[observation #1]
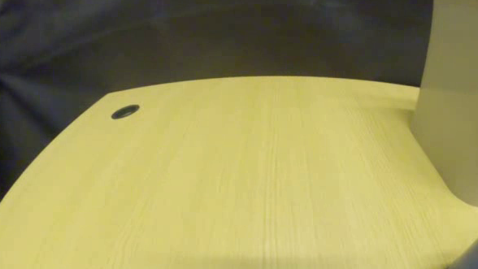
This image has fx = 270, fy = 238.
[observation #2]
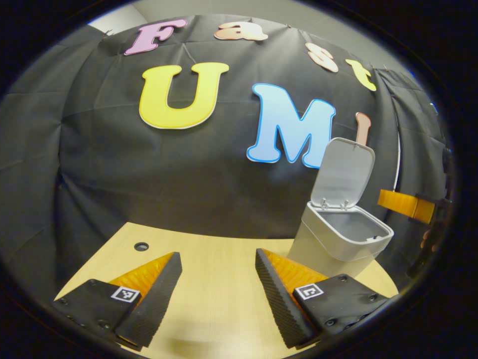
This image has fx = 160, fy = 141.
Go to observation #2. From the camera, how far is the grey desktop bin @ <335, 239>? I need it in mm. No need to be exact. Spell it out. two hundred forty-six millimetres
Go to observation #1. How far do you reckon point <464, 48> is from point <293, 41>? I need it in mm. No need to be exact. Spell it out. three hundred sixty-nine millimetres
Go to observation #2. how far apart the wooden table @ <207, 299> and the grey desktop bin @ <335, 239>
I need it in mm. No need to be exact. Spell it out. three hundred sixty-three millimetres
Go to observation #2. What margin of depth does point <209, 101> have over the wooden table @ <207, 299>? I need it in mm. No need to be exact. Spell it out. one hundred eighty-two millimetres
